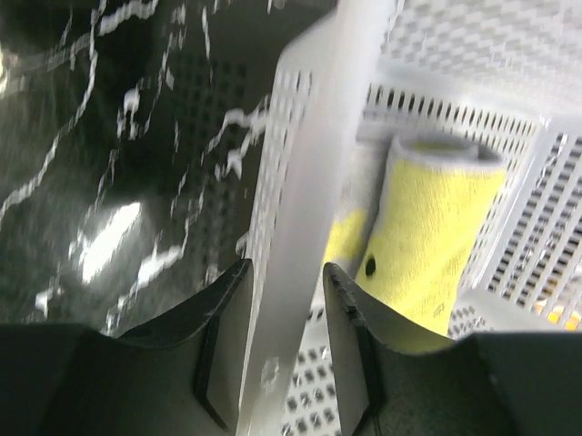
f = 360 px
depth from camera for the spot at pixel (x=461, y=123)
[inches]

Its depth is about 9.7 inches.

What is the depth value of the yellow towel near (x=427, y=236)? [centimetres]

Roughly 19.9 centimetres.

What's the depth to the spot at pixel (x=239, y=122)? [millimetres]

Estimated at 181 millimetres.

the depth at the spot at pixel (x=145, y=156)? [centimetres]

It's about 16.6 centimetres away.

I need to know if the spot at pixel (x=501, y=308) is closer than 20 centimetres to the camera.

No.

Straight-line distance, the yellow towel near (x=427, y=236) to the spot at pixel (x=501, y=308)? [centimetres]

It comes to 23.5 centimetres.

